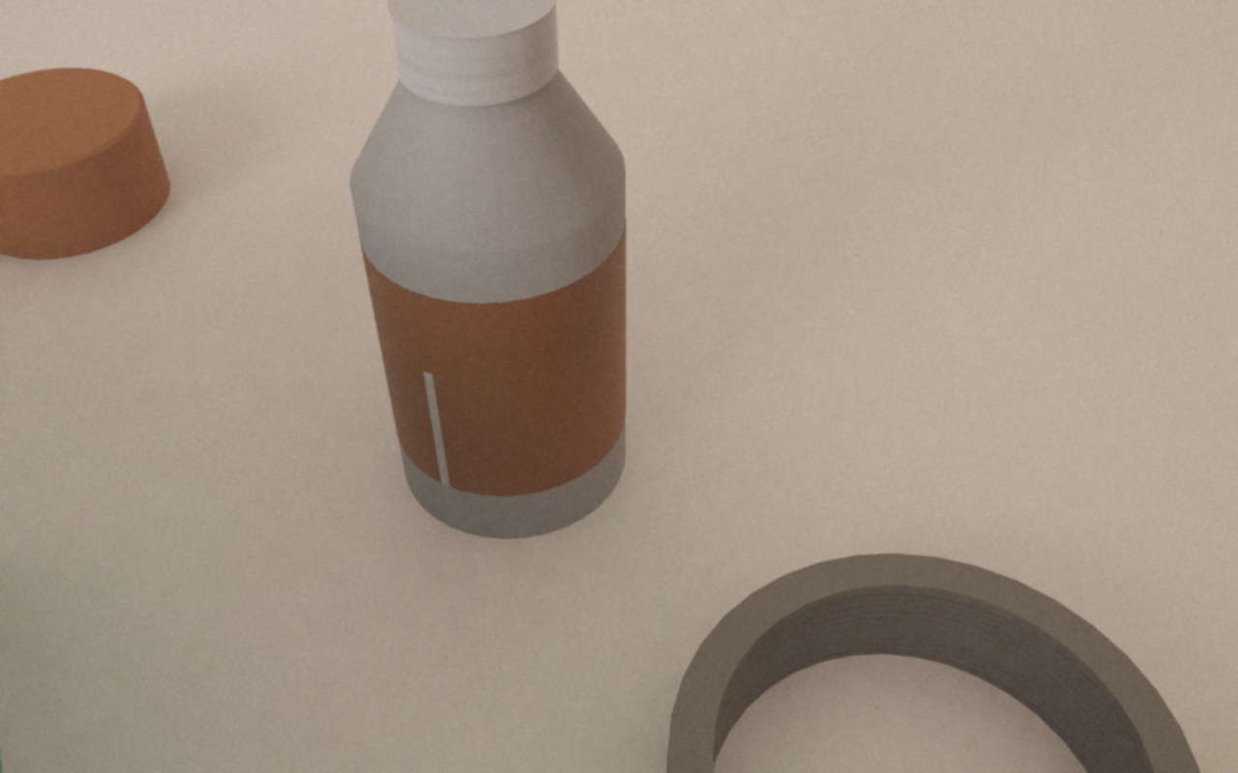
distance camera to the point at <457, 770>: 23.2 cm
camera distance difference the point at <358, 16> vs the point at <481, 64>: 25.7 cm
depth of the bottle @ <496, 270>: 22.0 cm
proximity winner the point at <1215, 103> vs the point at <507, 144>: The point at <507, 144>
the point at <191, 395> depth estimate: 30.9 cm
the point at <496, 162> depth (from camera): 21.4 cm
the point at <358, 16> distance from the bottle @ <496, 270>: 28.2 cm
